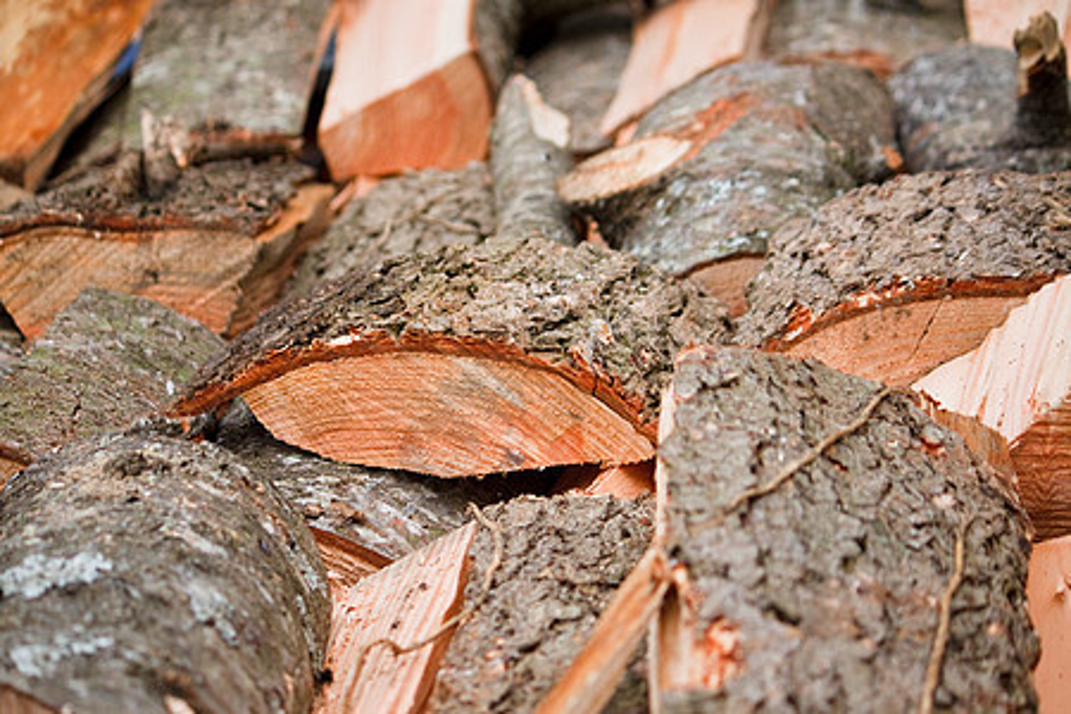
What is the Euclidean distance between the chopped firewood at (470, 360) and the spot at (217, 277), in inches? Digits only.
8.7
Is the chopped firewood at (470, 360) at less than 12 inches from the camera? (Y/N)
N
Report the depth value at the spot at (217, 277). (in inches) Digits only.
32.7
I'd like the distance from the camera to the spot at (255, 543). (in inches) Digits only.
23.5
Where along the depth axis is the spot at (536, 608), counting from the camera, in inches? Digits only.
23.0
